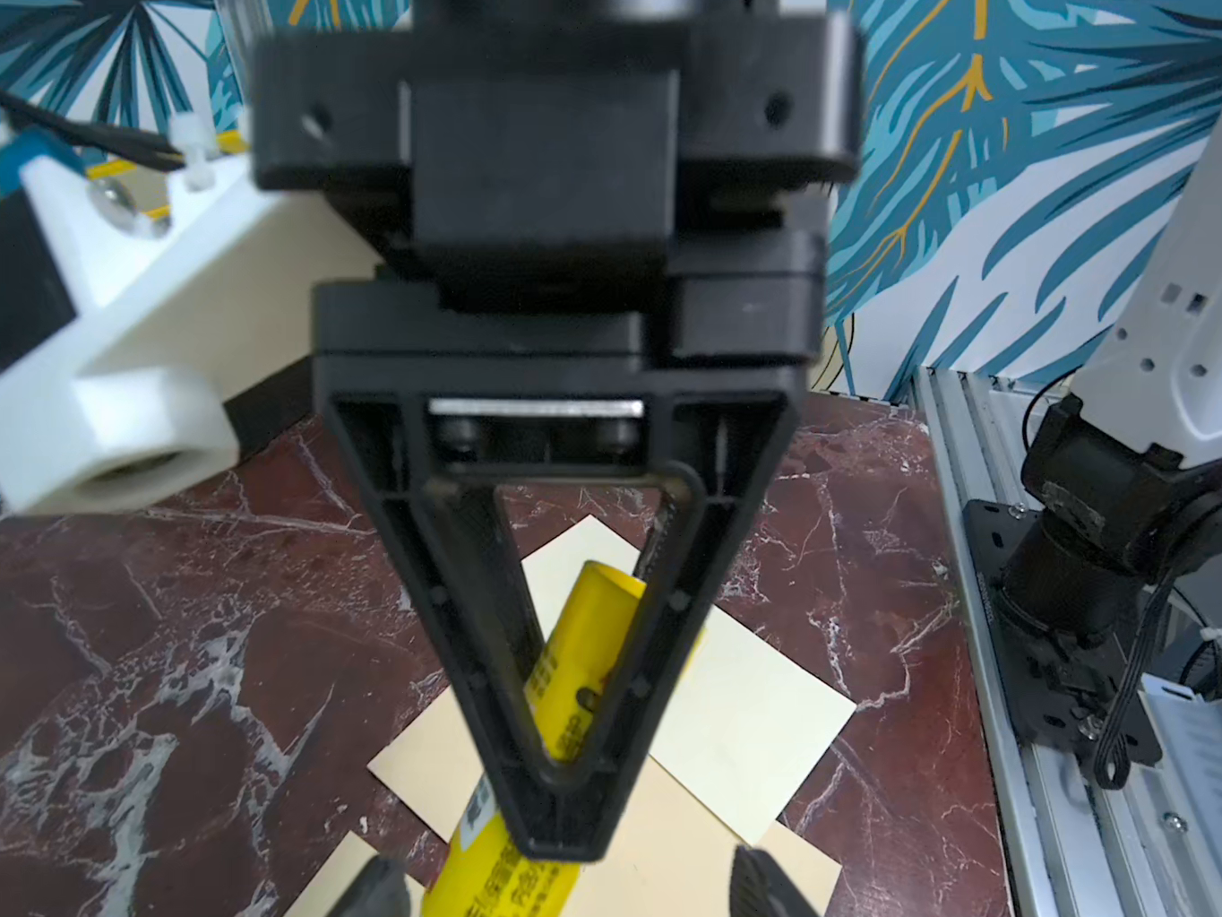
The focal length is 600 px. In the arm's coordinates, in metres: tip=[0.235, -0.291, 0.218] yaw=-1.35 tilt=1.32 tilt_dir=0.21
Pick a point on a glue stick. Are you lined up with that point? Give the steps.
Glue stick: at (498, 895)
Where the gripper would land if lowered straight down: (564, 907)
Offset right in the picture ≈ -0.012 m
Offset up in the picture ≈ 0.003 m
Picture right, in the arm's axes = (cos(yaw), sin(yaw)) = (cos(-1.35), sin(-1.35)) = (0.219, -0.976)
Picture up, in the arm's axes = (-sin(yaw), cos(yaw)) = (0.976, 0.219)
Move = offset right × picture right + offset up × picture up = -0.012 × (0.219, -0.976) + 0.003 × (0.976, 0.219) = (0.000, 0.012) m
Goal = tip + move = (0.235, -0.291) + (0.000, 0.012) = (0.235, -0.279) m
Distance to move = √(0.000² + 0.012²) = 0.012 m
Lined up (within 0.02 m)? 0.012 < 0.02, so yes
